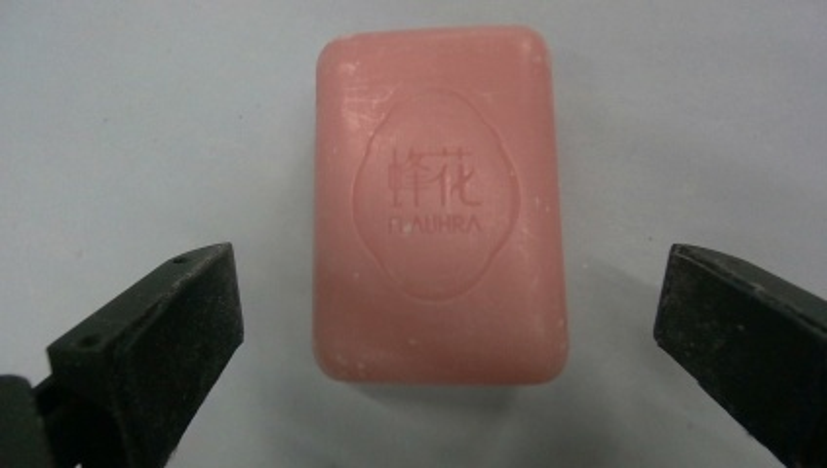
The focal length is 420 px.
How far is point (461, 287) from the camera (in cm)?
8.2
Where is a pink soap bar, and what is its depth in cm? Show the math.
Pixel: (439, 205)
Opposite edges: (440, 30), (440, 381)
Span in the image = 381 - 30 = 351 px
True span ≈ 7.2 cm
Depth = focal length * true span / span in the image = 420 * 7.2 / 351 = 8.6 cm
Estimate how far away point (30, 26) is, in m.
0.132
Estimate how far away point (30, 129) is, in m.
0.128
